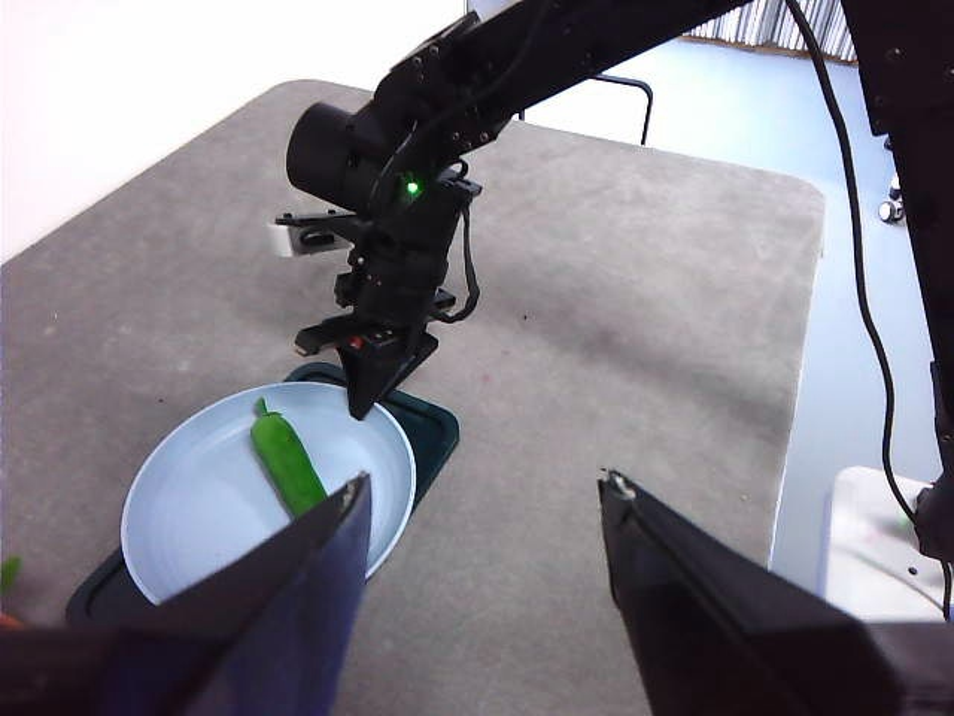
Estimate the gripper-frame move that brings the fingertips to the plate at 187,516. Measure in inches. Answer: 8.3 in left / 7.8 in down / 11.8 in forward
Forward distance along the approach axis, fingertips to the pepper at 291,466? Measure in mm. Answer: Around 329 mm
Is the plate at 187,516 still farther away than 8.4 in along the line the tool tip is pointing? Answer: Yes
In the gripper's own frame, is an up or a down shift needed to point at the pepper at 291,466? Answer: Down
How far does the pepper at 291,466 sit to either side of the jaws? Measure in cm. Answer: 14.4 cm left
